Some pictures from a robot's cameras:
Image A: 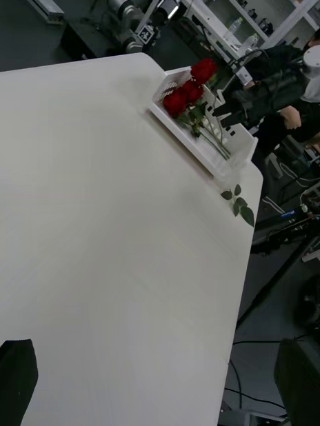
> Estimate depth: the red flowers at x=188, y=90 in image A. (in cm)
88.7 centimeters
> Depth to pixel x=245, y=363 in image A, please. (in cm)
161.1 centimeters
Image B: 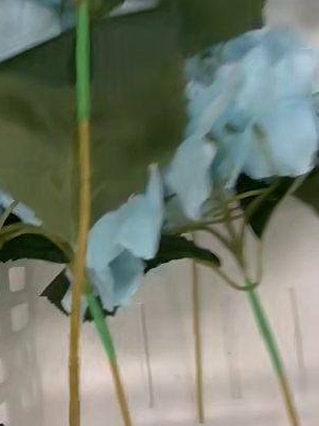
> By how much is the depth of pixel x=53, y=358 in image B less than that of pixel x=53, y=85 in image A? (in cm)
36.1 centimeters
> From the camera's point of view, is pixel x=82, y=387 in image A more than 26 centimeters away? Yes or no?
Yes
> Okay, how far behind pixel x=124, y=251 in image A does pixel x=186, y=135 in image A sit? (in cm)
39.4 centimeters
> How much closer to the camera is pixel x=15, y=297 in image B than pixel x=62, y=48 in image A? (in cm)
193.7 centimeters
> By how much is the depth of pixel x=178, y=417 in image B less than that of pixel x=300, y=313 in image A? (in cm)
193.0 centimeters
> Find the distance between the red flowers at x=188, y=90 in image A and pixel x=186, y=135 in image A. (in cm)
14.6 centimeters
